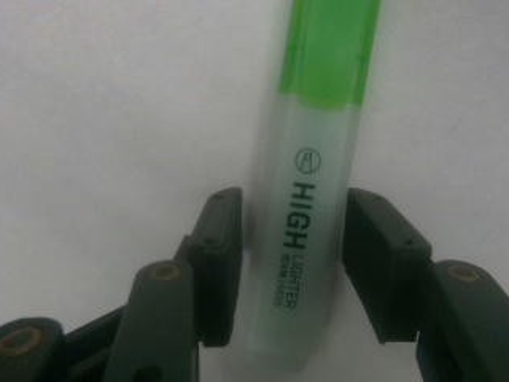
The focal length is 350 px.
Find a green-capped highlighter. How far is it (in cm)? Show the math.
Location: (330, 32)
Edge pixels: (271, 174), (345, 186)
Size in the image = sqrt((345 - 271)**2 + (186 - 174)**2) = 75 px
True size ~ 2.0 cm
Depth = focal length * true size / size in the image = 350 * 2.0 / 75 = 9.3 cm
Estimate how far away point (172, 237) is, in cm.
12.3
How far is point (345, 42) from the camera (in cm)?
8.5
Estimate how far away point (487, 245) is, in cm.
12.0
